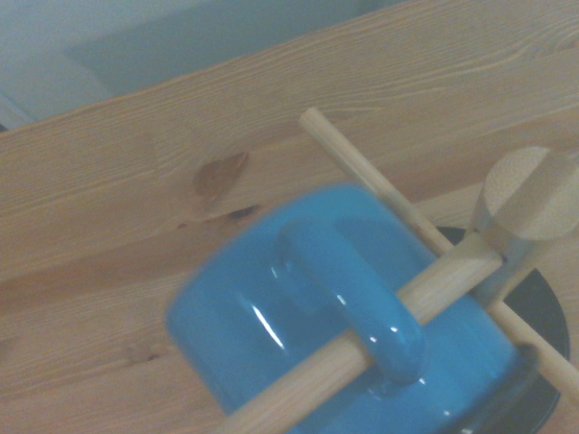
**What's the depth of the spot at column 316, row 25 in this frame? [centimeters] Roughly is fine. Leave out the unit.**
99

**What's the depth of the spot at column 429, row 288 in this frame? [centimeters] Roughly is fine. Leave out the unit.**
14

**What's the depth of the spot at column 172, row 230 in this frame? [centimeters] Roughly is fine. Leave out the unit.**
49

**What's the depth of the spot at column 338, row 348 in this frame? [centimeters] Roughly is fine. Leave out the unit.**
14

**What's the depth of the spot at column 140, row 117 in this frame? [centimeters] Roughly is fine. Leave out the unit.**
53

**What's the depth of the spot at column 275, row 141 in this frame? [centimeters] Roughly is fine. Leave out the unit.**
50

